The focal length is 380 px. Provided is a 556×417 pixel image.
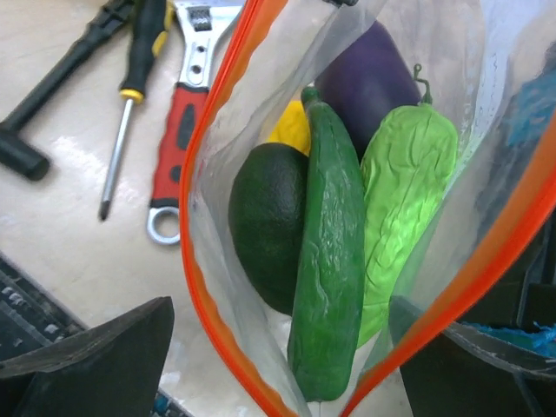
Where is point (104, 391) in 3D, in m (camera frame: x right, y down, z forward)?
(-0.042, 0.044, 0.091)

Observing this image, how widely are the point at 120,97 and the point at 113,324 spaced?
0.822 feet

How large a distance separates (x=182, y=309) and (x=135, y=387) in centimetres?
18.4

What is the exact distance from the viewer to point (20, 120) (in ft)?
0.91

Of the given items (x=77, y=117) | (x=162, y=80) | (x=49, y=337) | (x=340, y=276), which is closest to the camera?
(x=340, y=276)

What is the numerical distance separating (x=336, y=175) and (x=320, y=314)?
0.143 ft

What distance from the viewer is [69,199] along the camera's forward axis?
287 millimetres

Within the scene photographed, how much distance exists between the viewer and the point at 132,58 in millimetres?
303

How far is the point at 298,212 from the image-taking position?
0.13 metres

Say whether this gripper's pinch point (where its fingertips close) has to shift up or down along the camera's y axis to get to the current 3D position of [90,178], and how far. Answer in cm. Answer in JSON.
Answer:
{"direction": "up", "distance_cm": 6.1}

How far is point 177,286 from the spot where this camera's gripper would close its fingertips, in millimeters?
166

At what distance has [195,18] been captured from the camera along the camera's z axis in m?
0.33

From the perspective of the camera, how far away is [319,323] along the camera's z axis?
0.376 ft

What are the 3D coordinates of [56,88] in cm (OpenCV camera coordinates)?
(-17.2, -9.4, 29.5)

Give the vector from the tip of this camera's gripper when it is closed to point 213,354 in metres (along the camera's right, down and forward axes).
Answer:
(-0.050, 0.073, 0.140)

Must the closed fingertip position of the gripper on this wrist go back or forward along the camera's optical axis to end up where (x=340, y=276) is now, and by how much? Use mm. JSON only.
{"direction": "back", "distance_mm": 32}

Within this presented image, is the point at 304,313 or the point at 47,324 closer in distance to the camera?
the point at 304,313

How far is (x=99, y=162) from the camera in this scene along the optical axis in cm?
29.7

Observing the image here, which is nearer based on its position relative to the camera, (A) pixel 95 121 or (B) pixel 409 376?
(B) pixel 409 376

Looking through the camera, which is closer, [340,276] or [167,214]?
[340,276]

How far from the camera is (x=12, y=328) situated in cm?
25.6

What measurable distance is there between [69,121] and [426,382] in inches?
12.08

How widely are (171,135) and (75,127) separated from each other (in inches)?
2.98

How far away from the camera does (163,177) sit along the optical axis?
11.52 inches

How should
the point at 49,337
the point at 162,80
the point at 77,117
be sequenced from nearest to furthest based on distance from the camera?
the point at 49,337
the point at 77,117
the point at 162,80

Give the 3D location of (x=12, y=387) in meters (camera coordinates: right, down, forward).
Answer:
(-0.043, 0.029, 0.061)

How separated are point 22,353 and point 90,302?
0.05 metres
